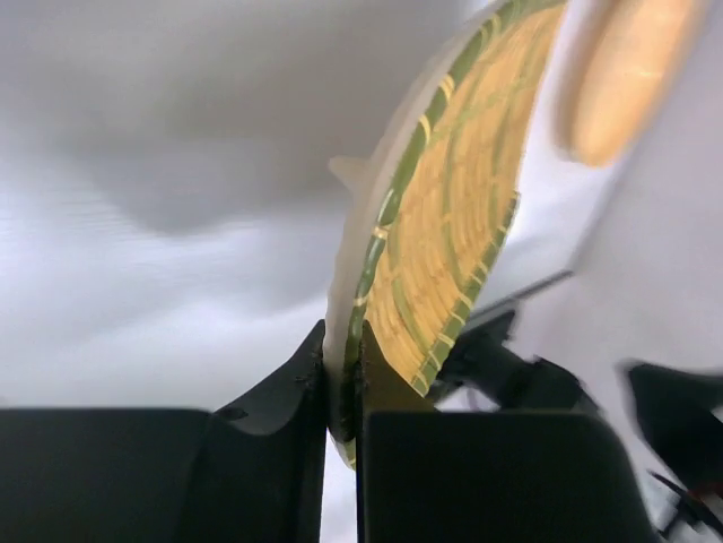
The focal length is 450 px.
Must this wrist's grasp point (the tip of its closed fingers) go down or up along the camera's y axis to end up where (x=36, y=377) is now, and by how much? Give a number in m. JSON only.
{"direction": "down", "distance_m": 0.027}

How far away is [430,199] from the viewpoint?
0.606 ft

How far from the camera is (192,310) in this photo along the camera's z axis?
0.228m

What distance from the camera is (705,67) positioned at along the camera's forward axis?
1.824 feet

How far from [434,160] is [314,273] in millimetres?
132

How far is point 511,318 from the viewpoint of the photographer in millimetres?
568

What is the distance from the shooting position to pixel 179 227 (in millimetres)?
199

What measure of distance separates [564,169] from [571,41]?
0.149 meters

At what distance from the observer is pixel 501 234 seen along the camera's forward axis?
265 mm

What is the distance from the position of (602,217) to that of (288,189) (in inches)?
23.71

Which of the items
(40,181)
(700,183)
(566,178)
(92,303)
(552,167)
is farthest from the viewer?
(700,183)

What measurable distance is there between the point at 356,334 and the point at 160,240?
0.424 feet

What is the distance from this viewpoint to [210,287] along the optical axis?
0.751 ft

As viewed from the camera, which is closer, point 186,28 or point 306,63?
point 186,28

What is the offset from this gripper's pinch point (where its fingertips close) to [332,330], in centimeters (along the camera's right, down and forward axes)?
(-0.1, -0.3, -4.2)

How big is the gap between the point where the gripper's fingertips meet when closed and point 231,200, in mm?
98

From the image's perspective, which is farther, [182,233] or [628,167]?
[628,167]

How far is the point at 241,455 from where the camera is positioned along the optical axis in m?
0.044

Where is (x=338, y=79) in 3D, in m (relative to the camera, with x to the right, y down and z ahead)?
(-0.012, -0.097, 0.219)

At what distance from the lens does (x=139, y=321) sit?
0.687 feet

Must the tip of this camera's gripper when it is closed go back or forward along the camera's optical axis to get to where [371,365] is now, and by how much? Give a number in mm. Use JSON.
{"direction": "back", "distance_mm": 49}

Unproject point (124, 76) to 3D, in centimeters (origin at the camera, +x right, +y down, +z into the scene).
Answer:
(-8.4, -7.1, 15.6)

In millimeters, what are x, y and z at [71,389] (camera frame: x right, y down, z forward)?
(-134, 53, 203)

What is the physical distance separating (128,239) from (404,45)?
170 mm

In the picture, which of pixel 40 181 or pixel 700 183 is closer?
pixel 40 181

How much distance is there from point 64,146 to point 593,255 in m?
0.719

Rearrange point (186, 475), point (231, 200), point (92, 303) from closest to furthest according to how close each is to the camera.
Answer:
point (186, 475) < point (92, 303) < point (231, 200)
